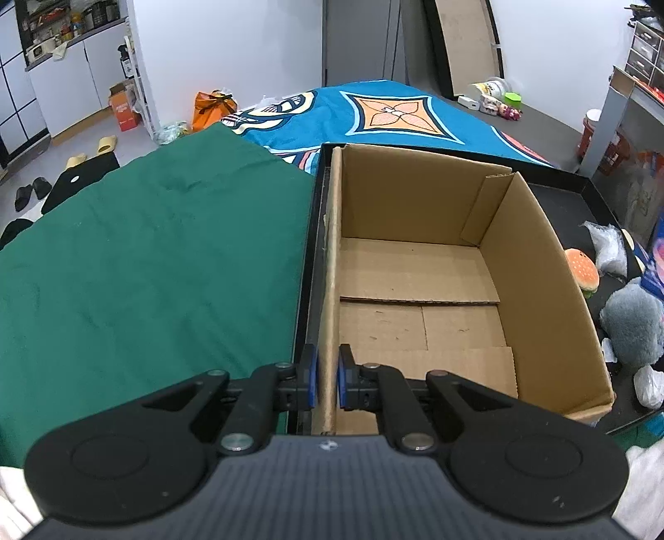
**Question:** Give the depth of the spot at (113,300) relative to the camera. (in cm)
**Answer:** ~24.8 centimeters

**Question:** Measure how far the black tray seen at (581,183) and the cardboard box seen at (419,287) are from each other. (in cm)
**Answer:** ~34.4 centimeters

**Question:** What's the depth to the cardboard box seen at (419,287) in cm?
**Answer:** ~23.5 centimeters

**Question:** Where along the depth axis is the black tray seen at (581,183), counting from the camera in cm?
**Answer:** ~32.1 centimeters

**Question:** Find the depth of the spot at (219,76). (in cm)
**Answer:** ~107.8 centimeters

